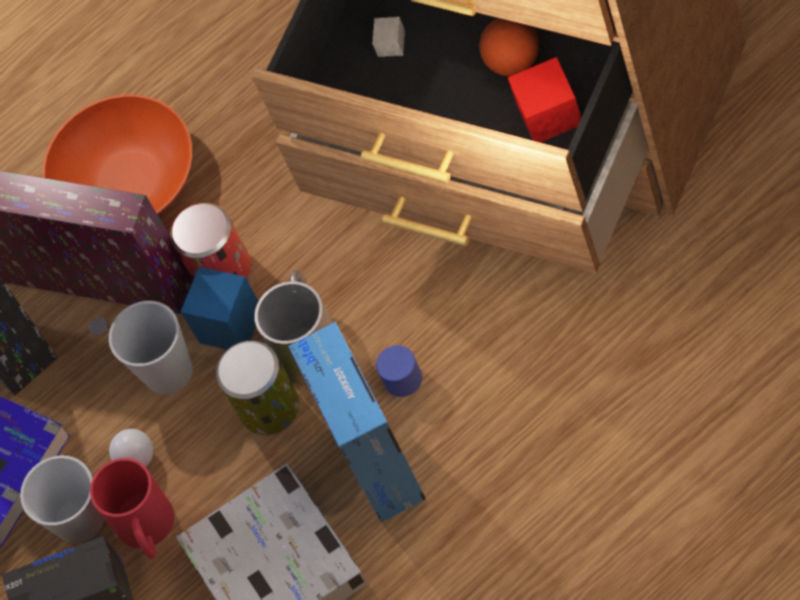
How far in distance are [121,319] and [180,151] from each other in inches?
11.13

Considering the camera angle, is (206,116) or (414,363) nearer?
(414,363)

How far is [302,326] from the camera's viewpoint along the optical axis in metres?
3.554

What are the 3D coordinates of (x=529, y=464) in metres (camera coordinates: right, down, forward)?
(0.149, 0.189, 3.414)

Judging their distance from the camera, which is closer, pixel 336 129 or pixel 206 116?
pixel 336 129

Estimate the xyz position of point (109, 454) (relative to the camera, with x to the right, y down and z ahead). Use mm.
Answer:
(-346, 184, 3536)

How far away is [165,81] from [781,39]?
778 millimetres

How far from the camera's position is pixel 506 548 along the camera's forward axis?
337.2 cm

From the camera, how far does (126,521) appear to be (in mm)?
3399

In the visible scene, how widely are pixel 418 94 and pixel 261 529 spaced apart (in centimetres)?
52.9

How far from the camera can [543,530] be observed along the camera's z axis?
3372mm

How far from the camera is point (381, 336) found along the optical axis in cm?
353.1

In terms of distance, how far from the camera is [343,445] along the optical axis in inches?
127.44

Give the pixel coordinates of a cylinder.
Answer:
[399,371]

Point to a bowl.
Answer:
(123, 148)

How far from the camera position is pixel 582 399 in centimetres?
343.7

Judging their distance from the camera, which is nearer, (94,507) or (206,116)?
(94,507)

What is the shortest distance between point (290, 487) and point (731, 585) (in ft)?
1.705

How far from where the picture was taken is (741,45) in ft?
11.798
